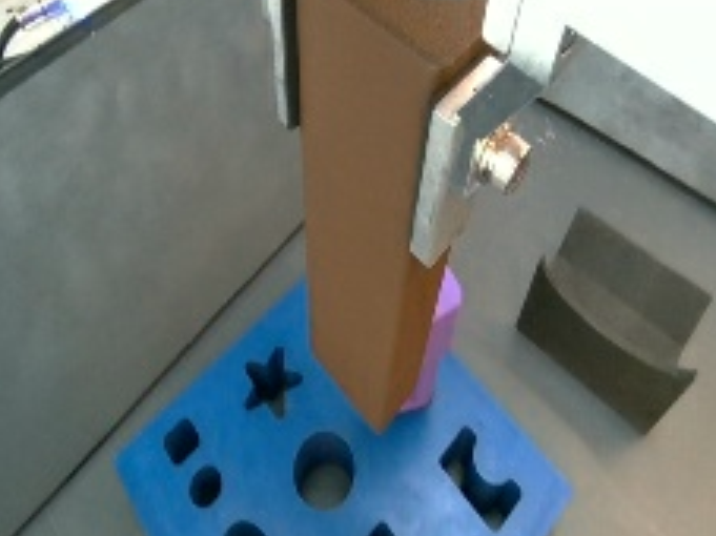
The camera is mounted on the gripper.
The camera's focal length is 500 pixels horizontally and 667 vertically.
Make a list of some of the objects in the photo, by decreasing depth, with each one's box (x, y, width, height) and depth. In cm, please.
1. dark gray curved block: [517, 208, 193, 224]; 44.2 cm
2. purple block: [401, 268, 63, 145]; 28.4 cm

